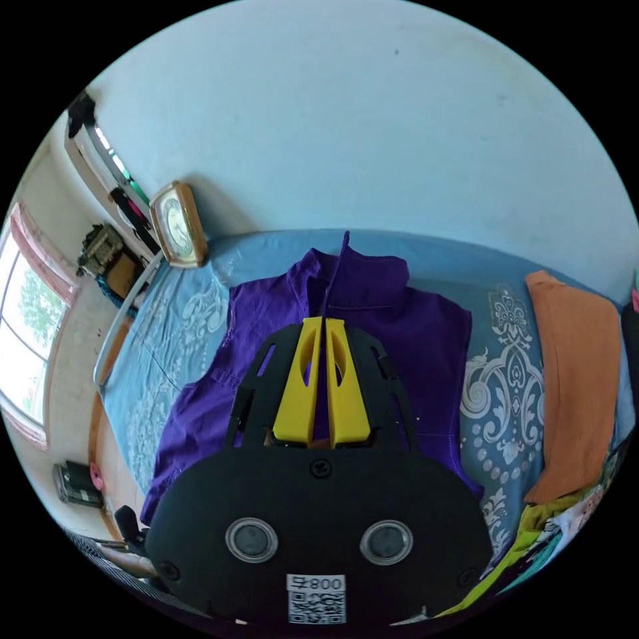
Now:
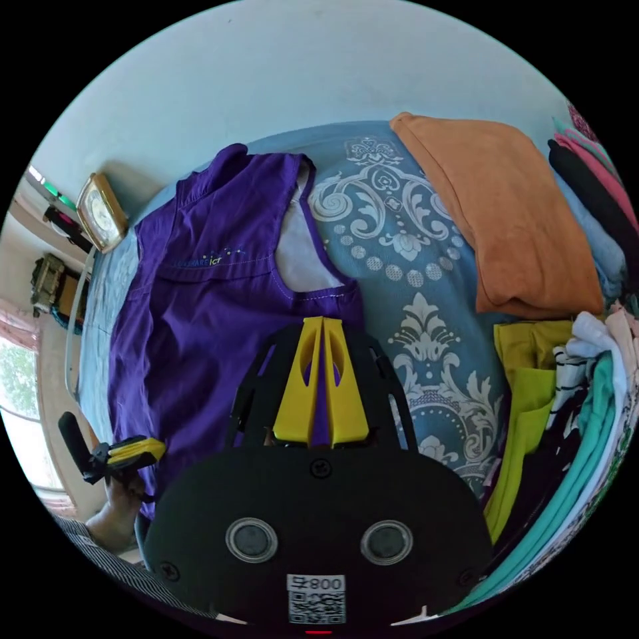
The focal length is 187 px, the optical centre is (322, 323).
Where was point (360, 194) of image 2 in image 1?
[498, 390]
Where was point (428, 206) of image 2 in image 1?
[534, 410]
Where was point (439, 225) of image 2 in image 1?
[534, 431]
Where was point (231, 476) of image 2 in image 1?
on the gripper
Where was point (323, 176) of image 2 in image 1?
[473, 348]
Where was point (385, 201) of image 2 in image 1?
[512, 402]
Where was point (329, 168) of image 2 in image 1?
[478, 339]
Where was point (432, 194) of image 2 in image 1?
[541, 394]
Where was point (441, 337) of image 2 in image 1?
[499, 513]
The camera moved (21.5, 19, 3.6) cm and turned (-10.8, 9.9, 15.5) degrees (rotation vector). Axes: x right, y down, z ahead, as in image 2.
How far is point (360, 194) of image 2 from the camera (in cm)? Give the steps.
Same point in image 1: (498, 390)
Lens distortion: too large to triangulate
Depth by eye: about 25.0 cm
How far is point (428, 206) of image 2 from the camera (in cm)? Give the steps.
Same point in image 1: (534, 410)
Lens distortion: too large to triangulate
Depth by eye: about 22.5 cm
